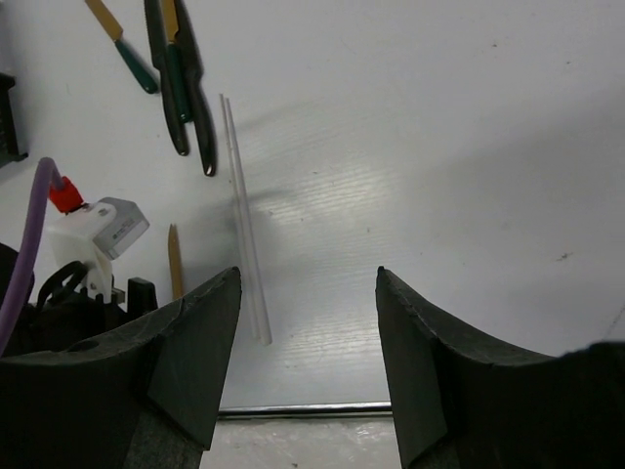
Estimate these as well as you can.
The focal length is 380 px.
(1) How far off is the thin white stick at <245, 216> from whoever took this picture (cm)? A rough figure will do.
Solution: 35 cm.
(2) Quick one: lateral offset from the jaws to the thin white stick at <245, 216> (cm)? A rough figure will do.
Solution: 7 cm to the left.
